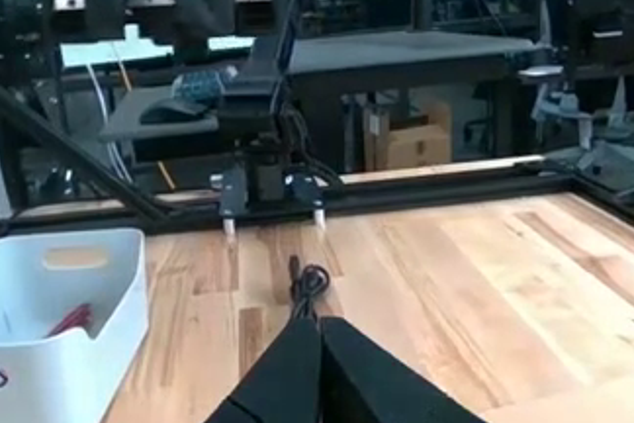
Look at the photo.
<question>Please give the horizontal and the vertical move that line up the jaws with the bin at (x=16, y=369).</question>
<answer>6.2 inches to the left; 5.9 inches down.</answer>
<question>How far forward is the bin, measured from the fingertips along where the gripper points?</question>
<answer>8.8 inches.</answer>
